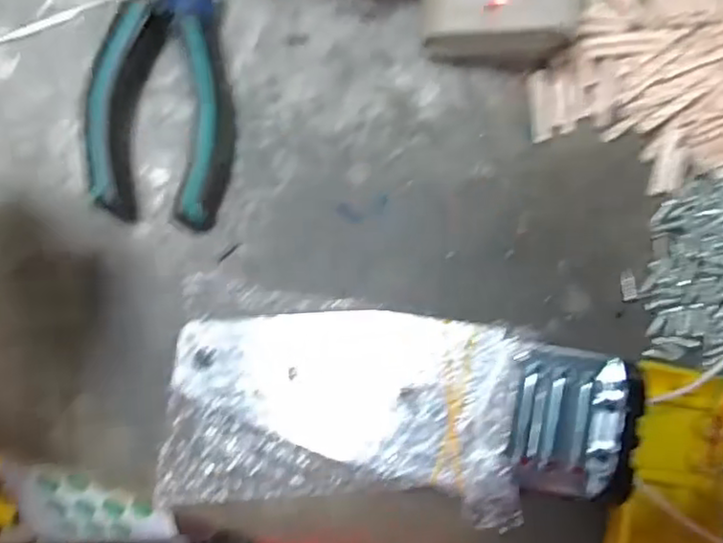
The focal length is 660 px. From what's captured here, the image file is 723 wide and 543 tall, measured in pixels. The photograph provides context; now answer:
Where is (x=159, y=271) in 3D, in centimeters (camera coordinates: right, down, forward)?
(-8.5, 0.1, 29.0)

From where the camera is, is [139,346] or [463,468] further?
[139,346]

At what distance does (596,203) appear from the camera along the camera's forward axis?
0.950 feet

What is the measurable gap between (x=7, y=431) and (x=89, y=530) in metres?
0.06

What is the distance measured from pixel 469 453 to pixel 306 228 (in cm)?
11.8

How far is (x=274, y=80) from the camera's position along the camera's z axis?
0.30 meters

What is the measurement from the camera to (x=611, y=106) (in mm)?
288

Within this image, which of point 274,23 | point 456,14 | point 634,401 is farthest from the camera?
point 274,23

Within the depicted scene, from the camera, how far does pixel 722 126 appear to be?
0.933 ft

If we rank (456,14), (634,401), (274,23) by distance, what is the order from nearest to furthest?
1. (634,401)
2. (456,14)
3. (274,23)

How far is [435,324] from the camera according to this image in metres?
0.27

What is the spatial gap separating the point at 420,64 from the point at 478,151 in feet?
0.14

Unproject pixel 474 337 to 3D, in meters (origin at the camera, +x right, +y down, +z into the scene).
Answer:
(0.047, 0.028, 0.263)

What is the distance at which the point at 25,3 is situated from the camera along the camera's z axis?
0.982 ft

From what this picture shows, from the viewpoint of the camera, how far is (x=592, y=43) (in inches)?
11.42

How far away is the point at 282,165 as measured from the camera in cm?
29.3

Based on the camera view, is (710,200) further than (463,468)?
Yes

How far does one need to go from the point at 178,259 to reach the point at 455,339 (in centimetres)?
12.2

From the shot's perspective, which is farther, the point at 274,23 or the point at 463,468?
the point at 274,23

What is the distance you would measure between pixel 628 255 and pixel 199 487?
0.21 meters

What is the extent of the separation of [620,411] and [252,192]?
0.578 ft

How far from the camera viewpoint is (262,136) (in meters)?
0.29

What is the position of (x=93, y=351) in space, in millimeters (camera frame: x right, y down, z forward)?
(-113, 36, 290)
